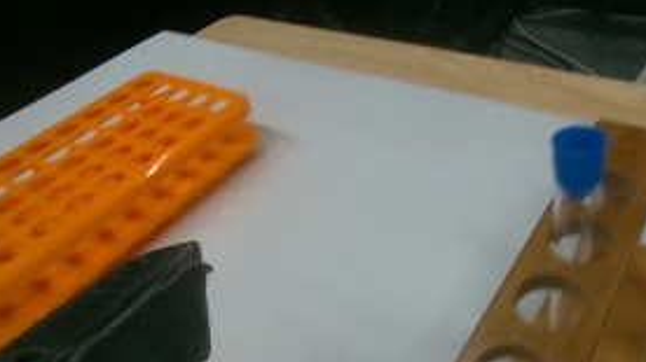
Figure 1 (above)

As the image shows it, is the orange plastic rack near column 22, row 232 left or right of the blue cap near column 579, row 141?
Left
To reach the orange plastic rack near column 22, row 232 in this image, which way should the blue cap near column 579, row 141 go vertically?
Down
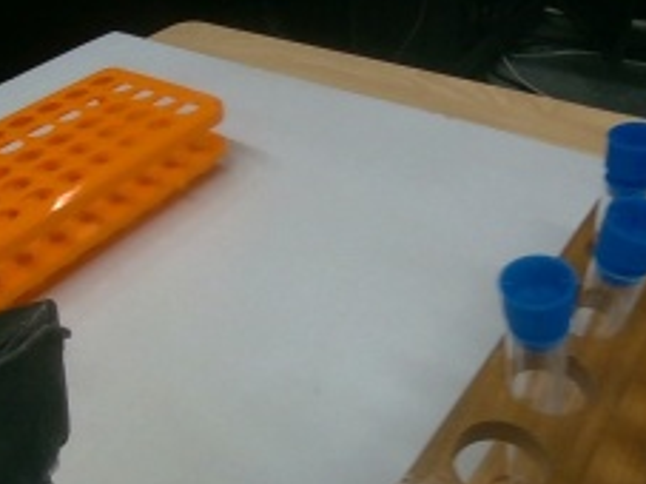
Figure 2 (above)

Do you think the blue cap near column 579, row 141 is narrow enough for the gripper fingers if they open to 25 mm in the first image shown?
Yes
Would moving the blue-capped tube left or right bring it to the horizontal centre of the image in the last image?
Left
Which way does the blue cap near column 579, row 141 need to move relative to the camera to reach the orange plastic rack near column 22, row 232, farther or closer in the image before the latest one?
Farther
